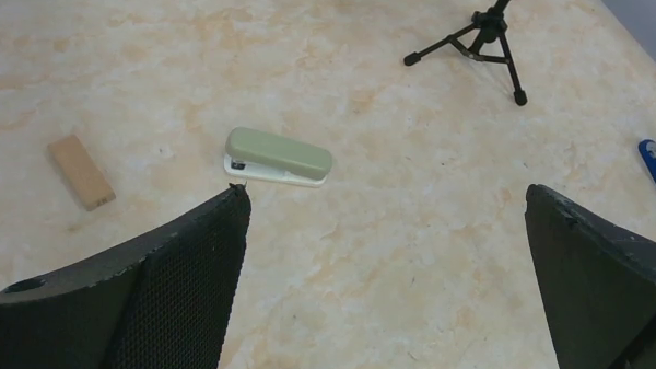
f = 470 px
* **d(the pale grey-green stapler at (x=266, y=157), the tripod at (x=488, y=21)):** 33.1 centimetres
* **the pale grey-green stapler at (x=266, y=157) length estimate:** 10.2 centimetres
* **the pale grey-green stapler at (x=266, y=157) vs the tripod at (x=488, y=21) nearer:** the pale grey-green stapler
